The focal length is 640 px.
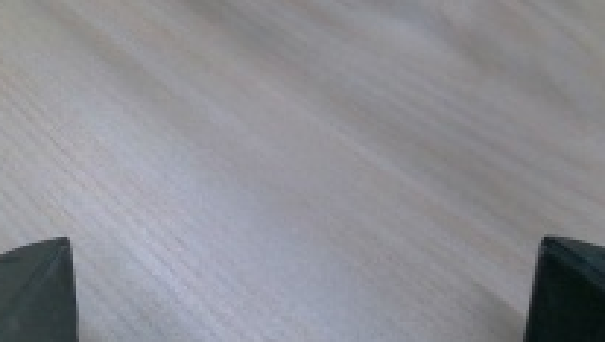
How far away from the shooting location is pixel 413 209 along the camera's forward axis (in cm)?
12.2

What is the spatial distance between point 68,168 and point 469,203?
0.255 ft

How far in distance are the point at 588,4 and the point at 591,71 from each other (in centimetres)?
2.2

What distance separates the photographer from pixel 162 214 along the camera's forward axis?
118 mm

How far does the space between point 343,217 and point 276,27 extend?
0.051m

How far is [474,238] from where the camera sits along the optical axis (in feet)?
0.392

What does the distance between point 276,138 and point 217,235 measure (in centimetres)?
2.5

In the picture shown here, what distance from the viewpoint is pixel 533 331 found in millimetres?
93

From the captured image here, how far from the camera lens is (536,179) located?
12.8cm

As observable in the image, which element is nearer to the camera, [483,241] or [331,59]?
[483,241]

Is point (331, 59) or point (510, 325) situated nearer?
point (510, 325)

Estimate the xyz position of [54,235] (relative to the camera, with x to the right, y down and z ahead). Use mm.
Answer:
(-46, 12, 114)

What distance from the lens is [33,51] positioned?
0.459 ft

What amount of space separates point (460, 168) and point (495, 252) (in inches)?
0.75

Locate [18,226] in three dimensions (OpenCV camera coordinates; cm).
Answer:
(-5.3, 1.0, 11.4)

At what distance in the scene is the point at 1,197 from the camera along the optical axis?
11.8 cm

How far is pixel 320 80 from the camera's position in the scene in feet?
0.458

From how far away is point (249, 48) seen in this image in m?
0.144

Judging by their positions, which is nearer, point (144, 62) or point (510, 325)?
point (510, 325)

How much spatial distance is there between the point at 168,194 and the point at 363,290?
41 millimetres

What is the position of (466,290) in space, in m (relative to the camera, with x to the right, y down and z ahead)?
(0.029, 0.021, 0.113)
